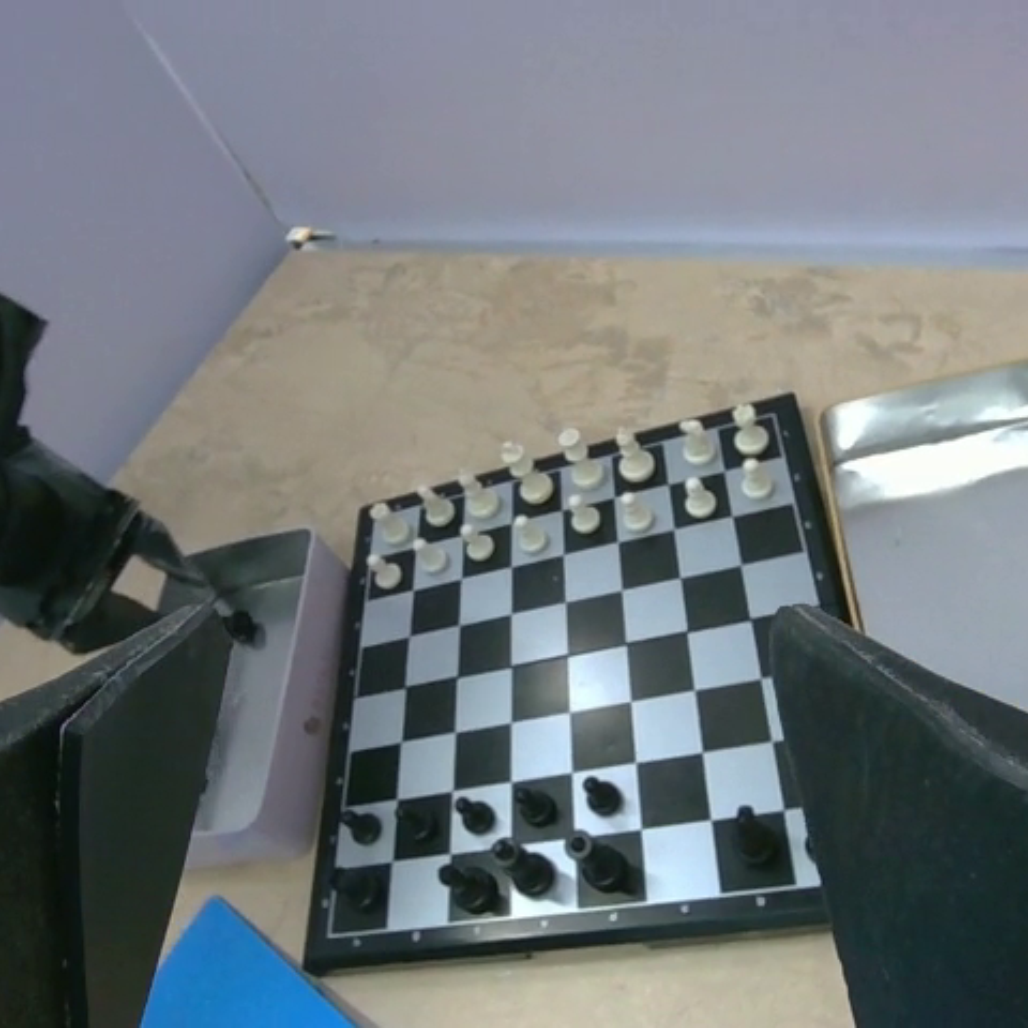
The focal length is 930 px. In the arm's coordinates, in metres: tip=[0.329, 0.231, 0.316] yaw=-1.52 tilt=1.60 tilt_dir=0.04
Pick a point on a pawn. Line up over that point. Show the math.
Pawn: at (585, 519)
Spot straight below the gripper: (805, 1018)
Offset right in the picture: about -0.066 m
Offset up in the picture: about 0.259 m
Picture right, in the arm's axes = (cos(yaw), sin(yaw)) = (cos(-1.52), sin(-1.52)) = (0.051, -0.999)
Picture up, in the arm's axes = (-sin(yaw), cos(yaw)) = (0.999, 0.051)
Move = offset right * picture right + offset up * picture up = -0.066 * (0.051, -0.999) + 0.259 * (0.999, 0.051) = (0.255, 0.079) m
Target = tip + move = (0.329, 0.231) + (0.255, 0.079) = (0.584, 0.310) m
Length of the move = sqrt(0.255^2 + 0.079^2) = 0.267 m
Already lined up (within 0.02 m)? 0.267 >= 0.02, so no
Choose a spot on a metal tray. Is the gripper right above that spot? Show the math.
Metal tray: at (1001, 557)
Spot straight below the gripper: (805, 1018)
Offset right in the picture: about 0.129 m
Offset up in the picture: about 0.187 m
Picture right, in the arm's axes = (cos(yaw), sin(yaw)) = (cos(-1.52), sin(-1.52)) = (0.051, -0.999)
Picture up, in the arm's axes = (-sin(yaw), cos(yaw)) = (0.999, 0.051)
Move = offset right * picture right + offset up * picture up = 0.129 * (0.051, -0.999) + 0.187 * (0.999, 0.051) = (0.193, -0.119) m
Target = tip + move = (0.329, 0.231) + (0.193, -0.119) = (0.522, 0.112) m
Length of the move = sqrt(0.193^2 + (-0.119)^2) = 0.227 m
Lined up (within 0.02 m)? 0.227 >= 0.02, so no
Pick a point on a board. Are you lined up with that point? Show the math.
Board: at (553, 664)
Spot straight below the gripper: (805, 1018)
Offset right in the picture: about -0.091 m
Offset up in the picture: about 0.175 m
Picture right, in the arm's axes = (cos(yaw), sin(yaw)) = (cos(-1.52), sin(-1.52)) = (0.051, -0.999)
Picture up, in the arm's axes = (-sin(yaw), cos(yaw)) = (0.999, 0.051)
Move = offset right * picture right + offset up * picture up = -0.091 * (0.051, -0.999) + 0.175 * (0.999, 0.051) = (0.170, 0.100) m
Target = tip + move = (0.329, 0.231) + (0.170, 0.100) = (0.499, 0.331) m
Length of the move = sqrt(0.170^2 + 0.100^2) = 0.197 m
Lined up (within 0.02 m)? 0.197 >= 0.02, so no
